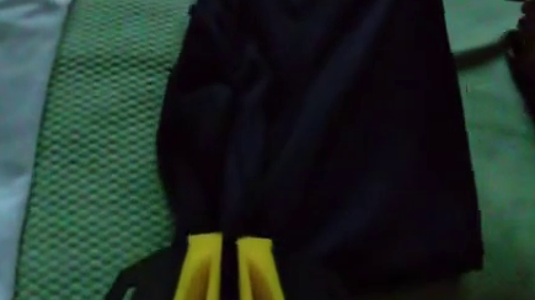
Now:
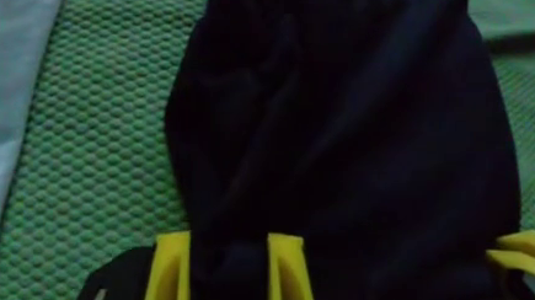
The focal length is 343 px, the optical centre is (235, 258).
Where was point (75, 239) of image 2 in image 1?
[85, 256]
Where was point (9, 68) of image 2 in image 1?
[16, 110]
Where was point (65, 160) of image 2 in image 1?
[72, 190]
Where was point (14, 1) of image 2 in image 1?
[16, 49]
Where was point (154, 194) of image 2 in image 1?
[149, 216]
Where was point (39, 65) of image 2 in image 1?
[43, 108]
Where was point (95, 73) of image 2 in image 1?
[92, 114]
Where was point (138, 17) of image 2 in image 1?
[125, 63]
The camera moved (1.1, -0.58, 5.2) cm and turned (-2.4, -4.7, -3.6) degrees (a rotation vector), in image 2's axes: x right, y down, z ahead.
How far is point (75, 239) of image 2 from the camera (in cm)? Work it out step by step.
Same point in image 1: (85, 256)
Lens distortion: too large to triangulate
Estimated depth ~ 21.7 cm
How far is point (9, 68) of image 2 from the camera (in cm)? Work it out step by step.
Same point in image 1: (16, 110)
Lens distortion: too large to triangulate
Estimated depth ~ 20.2 cm
